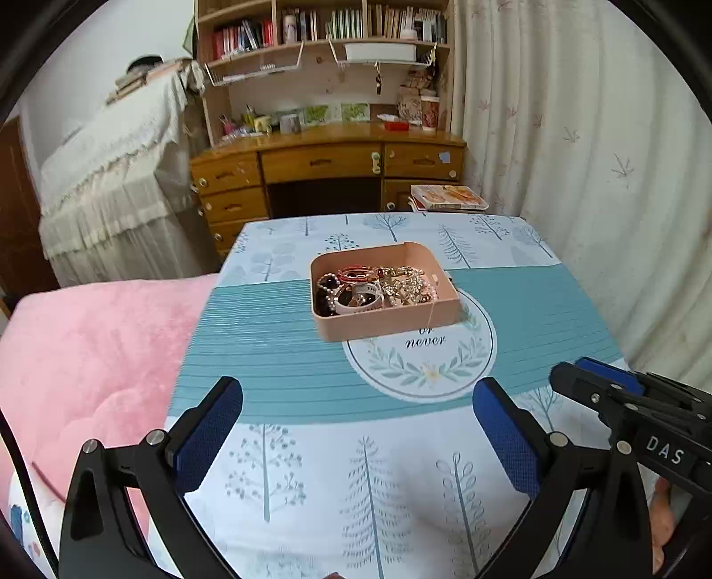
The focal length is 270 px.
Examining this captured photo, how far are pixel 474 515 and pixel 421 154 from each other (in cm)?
111.4

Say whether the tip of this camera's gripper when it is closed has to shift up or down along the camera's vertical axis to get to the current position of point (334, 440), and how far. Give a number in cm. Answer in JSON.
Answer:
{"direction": "down", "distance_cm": 10.3}

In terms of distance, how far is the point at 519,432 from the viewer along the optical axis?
0.225ft

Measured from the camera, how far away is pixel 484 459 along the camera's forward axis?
0.220m

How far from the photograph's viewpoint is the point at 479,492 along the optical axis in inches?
7.74

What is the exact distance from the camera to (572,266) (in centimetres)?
45.7

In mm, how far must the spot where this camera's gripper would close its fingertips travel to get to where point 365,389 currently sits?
170

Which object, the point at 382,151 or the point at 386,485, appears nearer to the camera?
the point at 386,485

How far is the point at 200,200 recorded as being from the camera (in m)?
1.058

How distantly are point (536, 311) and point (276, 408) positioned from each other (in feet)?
1.267

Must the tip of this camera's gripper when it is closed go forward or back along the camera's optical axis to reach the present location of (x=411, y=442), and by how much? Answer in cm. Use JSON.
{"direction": "forward", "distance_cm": 11.3}

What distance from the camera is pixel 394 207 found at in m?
1.126

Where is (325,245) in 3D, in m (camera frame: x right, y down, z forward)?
(-0.054, -0.103, 0.487)

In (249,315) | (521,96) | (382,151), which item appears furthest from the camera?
(382,151)

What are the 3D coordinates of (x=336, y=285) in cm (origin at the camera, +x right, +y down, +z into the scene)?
(-2.6, -2.4, 38.8)

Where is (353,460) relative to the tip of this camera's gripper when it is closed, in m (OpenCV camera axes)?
(-0.001, 0.118, 0.103)

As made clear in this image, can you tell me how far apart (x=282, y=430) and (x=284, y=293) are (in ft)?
0.692

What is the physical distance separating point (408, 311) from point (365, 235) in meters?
0.238

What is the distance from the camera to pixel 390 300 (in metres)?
0.374

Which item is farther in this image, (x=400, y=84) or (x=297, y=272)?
(x=400, y=84)

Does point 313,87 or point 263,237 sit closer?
point 263,237

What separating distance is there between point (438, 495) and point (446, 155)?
44.02 inches

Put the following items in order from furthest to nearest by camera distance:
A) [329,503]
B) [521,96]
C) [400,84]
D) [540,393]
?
[400,84] → [521,96] → [540,393] → [329,503]

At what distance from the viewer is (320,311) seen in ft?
1.177

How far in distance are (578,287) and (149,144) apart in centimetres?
157.3

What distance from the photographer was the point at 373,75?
1091mm

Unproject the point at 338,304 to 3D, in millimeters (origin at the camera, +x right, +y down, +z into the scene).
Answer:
(-19, 3, 328)
